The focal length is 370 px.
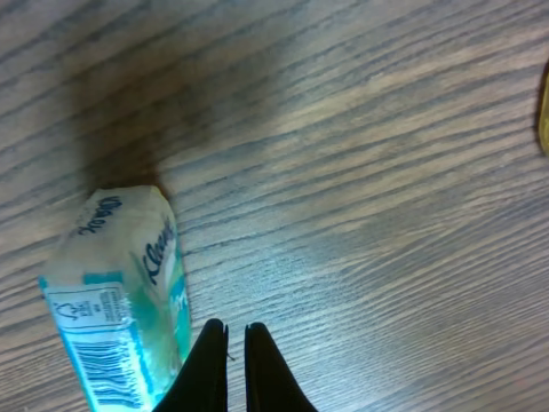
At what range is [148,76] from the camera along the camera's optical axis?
0.370 feet

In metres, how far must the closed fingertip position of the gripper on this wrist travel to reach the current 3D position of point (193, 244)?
0.06

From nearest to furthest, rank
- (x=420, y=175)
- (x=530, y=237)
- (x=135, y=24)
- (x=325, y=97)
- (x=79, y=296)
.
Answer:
(x=79, y=296)
(x=135, y=24)
(x=325, y=97)
(x=420, y=175)
(x=530, y=237)

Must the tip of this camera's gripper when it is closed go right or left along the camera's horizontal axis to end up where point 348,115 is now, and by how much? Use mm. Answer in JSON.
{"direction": "right", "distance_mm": 33}

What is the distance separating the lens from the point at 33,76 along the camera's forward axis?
10.6 cm

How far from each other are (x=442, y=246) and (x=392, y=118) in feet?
0.21

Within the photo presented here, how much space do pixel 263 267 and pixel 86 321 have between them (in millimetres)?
79

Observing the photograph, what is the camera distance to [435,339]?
0.19 meters

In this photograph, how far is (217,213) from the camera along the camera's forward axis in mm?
138

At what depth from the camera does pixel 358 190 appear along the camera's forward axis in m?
0.15

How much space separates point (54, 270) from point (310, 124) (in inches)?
3.59

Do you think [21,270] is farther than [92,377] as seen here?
Yes

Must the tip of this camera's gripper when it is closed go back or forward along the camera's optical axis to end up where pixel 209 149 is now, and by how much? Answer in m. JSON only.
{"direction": "forward", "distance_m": 0.032}

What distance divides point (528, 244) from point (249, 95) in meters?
0.15

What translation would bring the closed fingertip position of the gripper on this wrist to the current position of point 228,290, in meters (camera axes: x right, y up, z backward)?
(-0.012, -0.001, -0.059)

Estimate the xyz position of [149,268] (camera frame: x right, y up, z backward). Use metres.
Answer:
(-0.033, -0.017, -0.096)

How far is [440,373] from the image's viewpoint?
20.5 cm

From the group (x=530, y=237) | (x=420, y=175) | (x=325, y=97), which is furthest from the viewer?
(x=530, y=237)

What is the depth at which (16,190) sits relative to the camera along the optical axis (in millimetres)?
119

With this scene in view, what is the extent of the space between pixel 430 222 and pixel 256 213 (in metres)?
0.07

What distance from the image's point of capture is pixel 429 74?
13.2 centimetres

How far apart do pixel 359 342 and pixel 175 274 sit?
10.4 cm

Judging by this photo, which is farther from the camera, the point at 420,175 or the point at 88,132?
the point at 420,175

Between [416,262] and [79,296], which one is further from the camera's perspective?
[416,262]

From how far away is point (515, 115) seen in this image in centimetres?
14.6

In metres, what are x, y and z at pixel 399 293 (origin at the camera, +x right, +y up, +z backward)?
(0.057, -0.040, -0.174)

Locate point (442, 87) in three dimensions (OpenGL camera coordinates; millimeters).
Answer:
(59, 42, -135)
